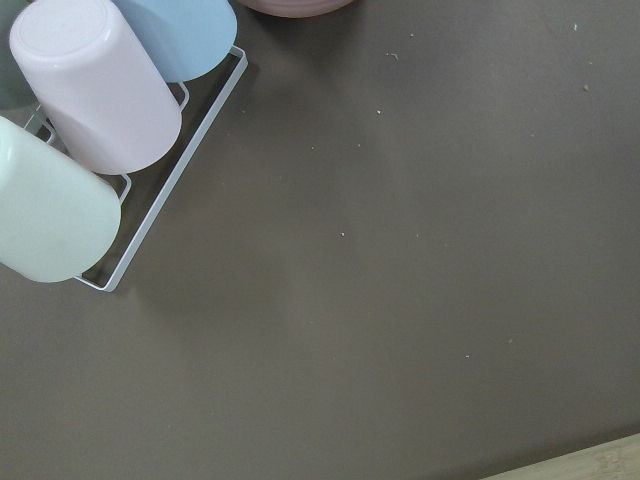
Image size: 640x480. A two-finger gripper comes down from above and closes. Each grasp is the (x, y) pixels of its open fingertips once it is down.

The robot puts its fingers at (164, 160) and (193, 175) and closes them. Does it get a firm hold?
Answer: Yes

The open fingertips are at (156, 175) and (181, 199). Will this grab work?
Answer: Yes

